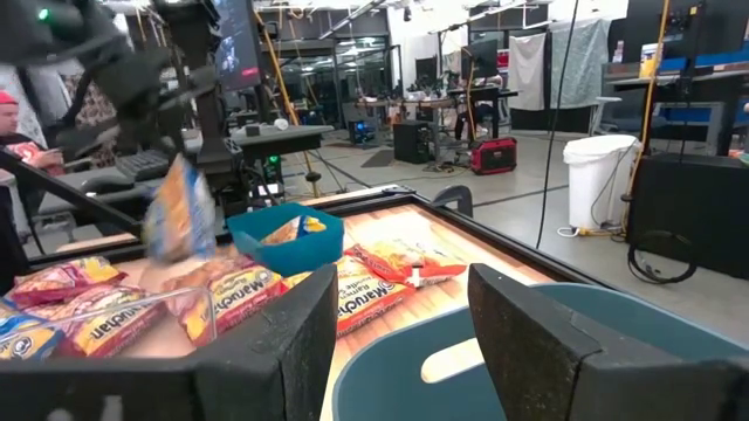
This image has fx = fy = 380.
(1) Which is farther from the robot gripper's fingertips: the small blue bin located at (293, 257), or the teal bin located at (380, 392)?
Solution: the small blue bin
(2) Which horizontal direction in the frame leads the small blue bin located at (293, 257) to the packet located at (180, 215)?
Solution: left
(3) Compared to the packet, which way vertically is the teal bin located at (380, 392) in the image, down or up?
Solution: down
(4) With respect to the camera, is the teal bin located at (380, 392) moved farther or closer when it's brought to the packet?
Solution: farther
